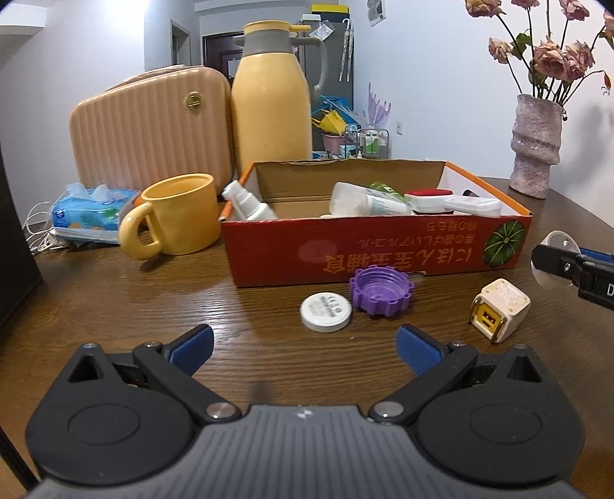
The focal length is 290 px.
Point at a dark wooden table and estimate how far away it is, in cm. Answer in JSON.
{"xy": [115, 307], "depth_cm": 24.3}
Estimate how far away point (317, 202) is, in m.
0.45
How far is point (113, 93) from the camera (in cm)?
33.3
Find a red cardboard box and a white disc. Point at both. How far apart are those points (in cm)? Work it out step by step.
Red cardboard box: at (376, 253), depth: about 25.2 cm
White disc: at (326, 312), depth: about 22.4 cm
Offset in the image plane: about 6.6 cm
Depth offset = 25.2 - 22.4 = 2.8 cm
Total distance = sqrt(offset in the image plane^2 + depth offset^2) = sqrt(6.6^2 + 2.8^2) = 7.2 cm
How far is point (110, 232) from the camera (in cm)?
33.8
